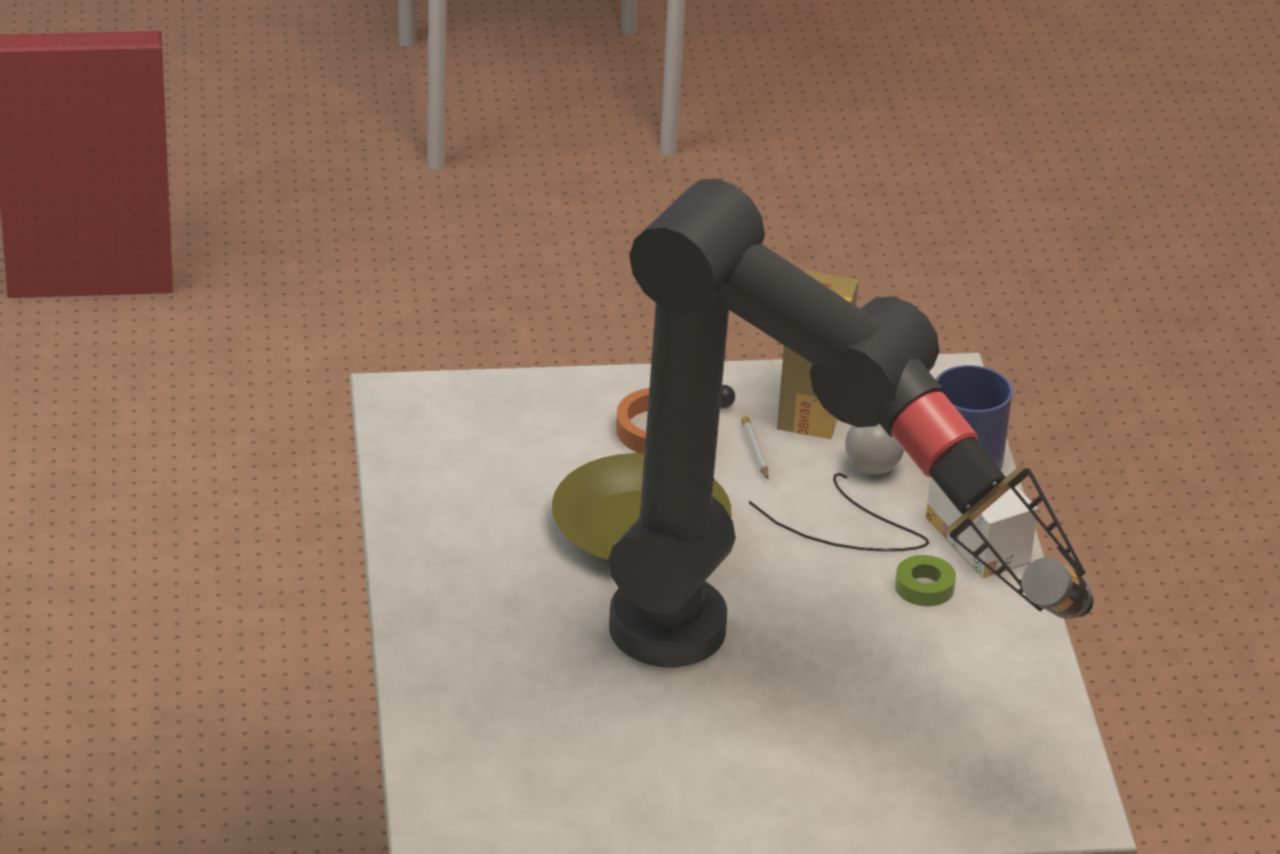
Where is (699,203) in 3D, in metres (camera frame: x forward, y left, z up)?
(3.502, -0.057, 0.216)

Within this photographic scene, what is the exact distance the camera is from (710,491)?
12.119 feet

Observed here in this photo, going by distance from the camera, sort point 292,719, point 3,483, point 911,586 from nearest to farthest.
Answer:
point 911,586
point 292,719
point 3,483

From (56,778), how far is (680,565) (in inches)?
50.26

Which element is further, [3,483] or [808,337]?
[3,483]

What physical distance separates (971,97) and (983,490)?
259.7 centimetres

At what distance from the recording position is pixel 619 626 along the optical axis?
3.781 m

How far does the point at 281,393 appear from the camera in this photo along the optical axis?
5325mm

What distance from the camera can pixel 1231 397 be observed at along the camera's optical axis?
541.5 cm

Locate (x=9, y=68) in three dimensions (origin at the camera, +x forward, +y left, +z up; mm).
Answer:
(5243, 911, 518)

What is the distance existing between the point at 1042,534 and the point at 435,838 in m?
1.768

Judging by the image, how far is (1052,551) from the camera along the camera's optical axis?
16.746 feet

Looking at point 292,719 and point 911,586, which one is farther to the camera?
point 292,719

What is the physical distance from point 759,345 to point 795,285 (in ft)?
6.315

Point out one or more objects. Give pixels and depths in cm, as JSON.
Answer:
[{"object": "ball", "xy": [872, 449], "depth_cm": 401.5}]

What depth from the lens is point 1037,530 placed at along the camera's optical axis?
5141 millimetres

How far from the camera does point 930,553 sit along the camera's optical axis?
3.950 meters

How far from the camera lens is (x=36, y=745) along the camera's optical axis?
15.410 ft
